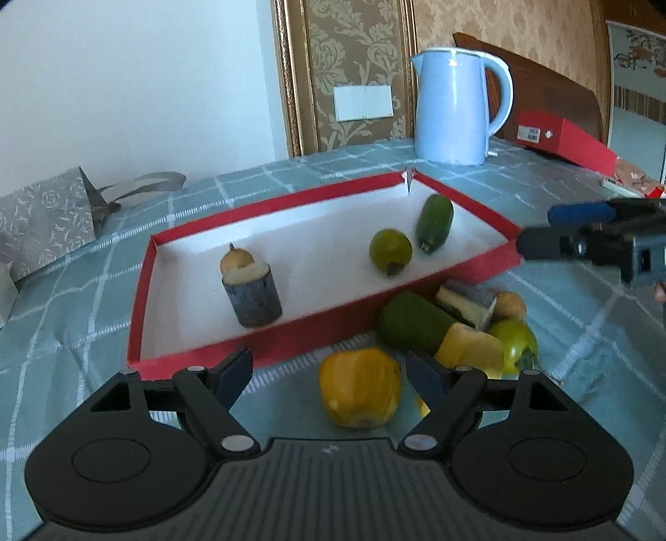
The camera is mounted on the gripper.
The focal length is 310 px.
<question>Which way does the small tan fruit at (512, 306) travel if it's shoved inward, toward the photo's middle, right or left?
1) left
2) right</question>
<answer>1)</answer>
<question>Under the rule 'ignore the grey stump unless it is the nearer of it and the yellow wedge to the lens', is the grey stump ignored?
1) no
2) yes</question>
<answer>2)</answer>
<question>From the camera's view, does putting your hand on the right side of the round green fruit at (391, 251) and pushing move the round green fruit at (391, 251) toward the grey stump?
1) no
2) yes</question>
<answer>2)</answer>
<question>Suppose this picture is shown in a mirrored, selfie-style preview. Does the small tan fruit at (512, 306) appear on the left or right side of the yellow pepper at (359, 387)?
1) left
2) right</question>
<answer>1)</answer>
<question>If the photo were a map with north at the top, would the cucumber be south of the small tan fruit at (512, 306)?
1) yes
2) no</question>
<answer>2)</answer>
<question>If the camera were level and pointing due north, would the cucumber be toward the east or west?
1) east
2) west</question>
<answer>1)</answer>
